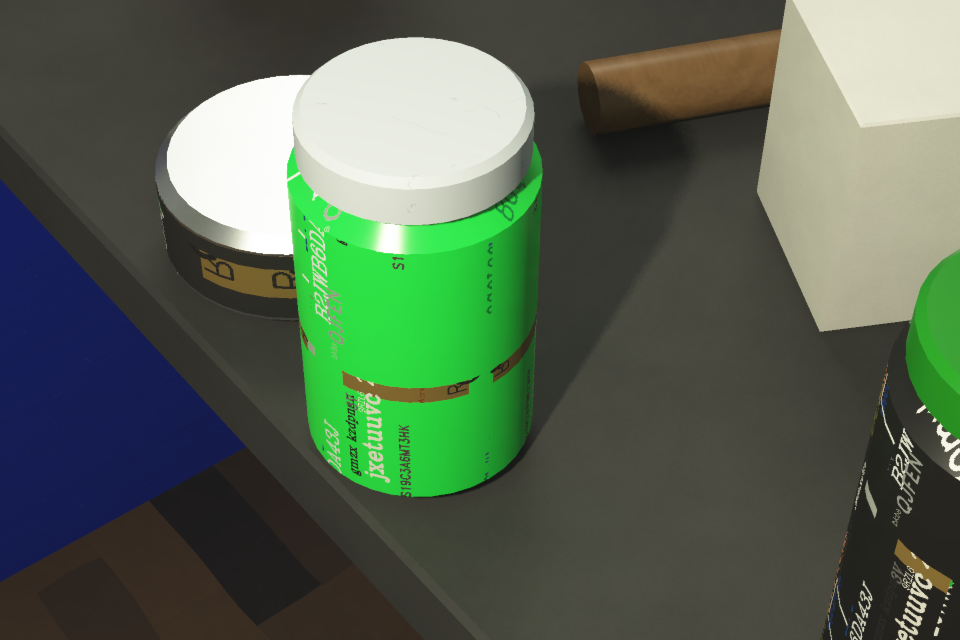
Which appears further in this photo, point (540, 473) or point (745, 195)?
point (745, 195)

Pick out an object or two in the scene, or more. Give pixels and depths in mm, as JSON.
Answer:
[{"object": "jar", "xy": [416, 262], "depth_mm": 424}]

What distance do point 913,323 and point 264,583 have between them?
101.2 centimetres

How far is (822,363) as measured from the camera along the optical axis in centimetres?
53.0

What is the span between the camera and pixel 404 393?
0.456 m

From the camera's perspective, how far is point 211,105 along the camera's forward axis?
1.838 feet

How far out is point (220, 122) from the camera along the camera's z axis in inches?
21.82

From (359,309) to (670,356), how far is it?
0.421 feet

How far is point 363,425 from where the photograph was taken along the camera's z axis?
0.469 m

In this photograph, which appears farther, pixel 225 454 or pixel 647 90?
pixel 225 454

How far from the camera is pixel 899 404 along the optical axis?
0.371 m

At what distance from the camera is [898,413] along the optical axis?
370mm

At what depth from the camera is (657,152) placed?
0.601 m

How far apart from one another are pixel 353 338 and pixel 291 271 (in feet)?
0.264

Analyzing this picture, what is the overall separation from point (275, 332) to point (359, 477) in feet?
0.235

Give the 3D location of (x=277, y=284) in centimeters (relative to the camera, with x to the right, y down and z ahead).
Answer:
(-6.0, -1.0, 52.6)

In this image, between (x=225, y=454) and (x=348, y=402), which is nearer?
(x=348, y=402)

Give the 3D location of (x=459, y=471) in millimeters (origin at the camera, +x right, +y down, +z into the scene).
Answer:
(-6, 41, 481)
